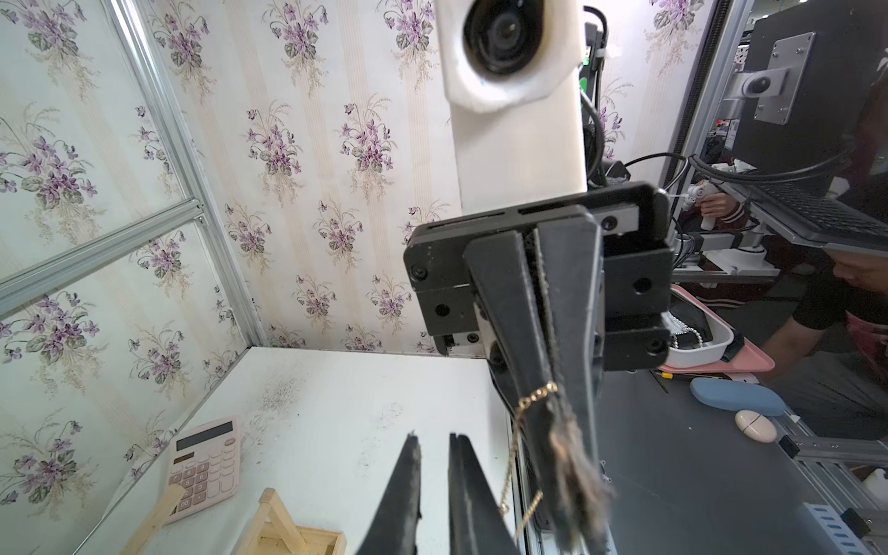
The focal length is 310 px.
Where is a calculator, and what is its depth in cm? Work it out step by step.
Pixel: (205, 461)
Edge pixels: (169, 470), (239, 470)
Size in pixels = 239 - 169 = 70 px
True size ≈ 13.0 cm
Distance from the camera = focal length · true size / size in pixels = 310 · 13.0 / 70 = 57.6 cm
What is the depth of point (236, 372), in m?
0.806
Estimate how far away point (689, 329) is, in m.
0.757
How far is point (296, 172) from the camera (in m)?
0.705
